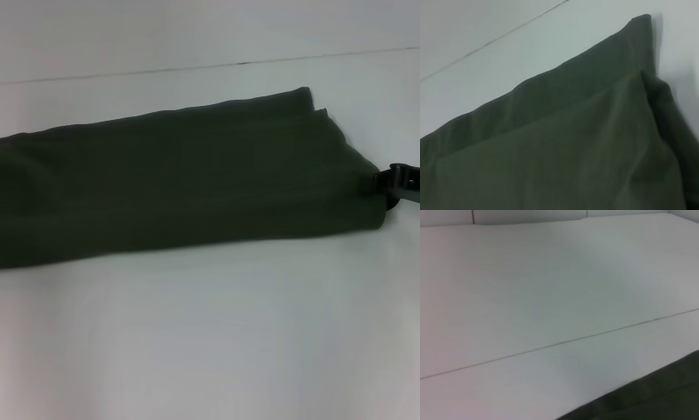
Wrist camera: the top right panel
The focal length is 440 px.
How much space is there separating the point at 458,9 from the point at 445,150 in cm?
22.3

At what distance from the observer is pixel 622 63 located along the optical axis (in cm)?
31.2

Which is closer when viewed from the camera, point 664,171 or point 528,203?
point 664,171

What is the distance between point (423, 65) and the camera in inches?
21.32

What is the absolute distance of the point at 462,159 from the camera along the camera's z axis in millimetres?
380

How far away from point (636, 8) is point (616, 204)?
0.155 meters

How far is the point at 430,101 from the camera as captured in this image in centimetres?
48.1

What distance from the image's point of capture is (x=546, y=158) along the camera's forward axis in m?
0.313

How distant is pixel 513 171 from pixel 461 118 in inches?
4.34

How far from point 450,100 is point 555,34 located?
140 mm

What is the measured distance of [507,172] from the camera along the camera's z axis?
33.3cm

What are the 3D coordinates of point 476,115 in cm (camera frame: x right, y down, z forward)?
(-7.6, 1.0, 39.9)

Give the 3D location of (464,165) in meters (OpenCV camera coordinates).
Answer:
(-0.081, 0.052, 0.373)

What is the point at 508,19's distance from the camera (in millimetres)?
457

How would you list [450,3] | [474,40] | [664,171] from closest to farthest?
[664,171]
[474,40]
[450,3]

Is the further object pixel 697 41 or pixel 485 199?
pixel 485 199

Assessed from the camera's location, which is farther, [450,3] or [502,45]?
[450,3]

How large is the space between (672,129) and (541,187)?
10.0 cm

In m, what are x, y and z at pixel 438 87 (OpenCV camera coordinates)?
(-0.134, -0.019, 0.485)

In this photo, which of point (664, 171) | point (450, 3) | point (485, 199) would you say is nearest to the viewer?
point (664, 171)

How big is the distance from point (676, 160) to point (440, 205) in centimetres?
21.4

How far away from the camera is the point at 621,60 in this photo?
313 millimetres

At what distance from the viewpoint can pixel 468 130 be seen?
395 millimetres
